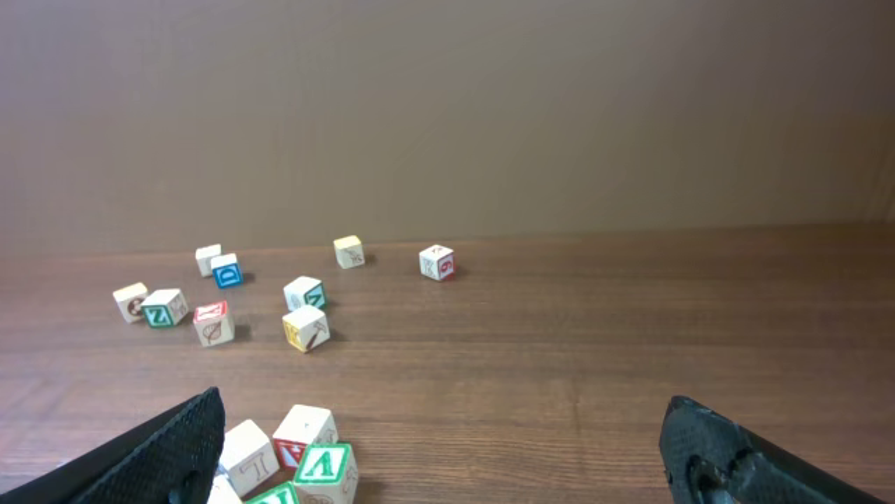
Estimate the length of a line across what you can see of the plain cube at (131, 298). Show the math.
True span ~ 4.0 cm
Edge pixels: (127, 286), (140, 318)
Apparent span = sqrt((140 - 127)**2 + (318 - 286)**2) = 35 px
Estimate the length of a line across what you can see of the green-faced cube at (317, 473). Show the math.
True span ~ 3.9 cm
Edge pixels: (295, 473), (358, 473)
Apparent span = 358 - 295 = 63 px
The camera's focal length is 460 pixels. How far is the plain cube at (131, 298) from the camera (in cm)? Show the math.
Distance = focal length * true span / apparent span = 460 * 4.0 / 35 = 52.6 cm
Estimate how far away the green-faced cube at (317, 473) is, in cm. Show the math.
Distance = focal length * true span / apparent span = 460 * 3.9 / 63 = 28.5 cm
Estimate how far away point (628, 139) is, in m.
0.56
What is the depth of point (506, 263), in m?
0.55
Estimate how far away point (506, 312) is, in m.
0.46
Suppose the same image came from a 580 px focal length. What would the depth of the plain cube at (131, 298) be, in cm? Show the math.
Distance = focal length * true span / apparent span = 580 * 4.0 / 35 = 66.3 cm
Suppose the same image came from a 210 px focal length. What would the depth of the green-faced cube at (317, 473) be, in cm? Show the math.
Distance = focal length * true span / apparent span = 210 * 3.9 / 63 = 13.0 cm
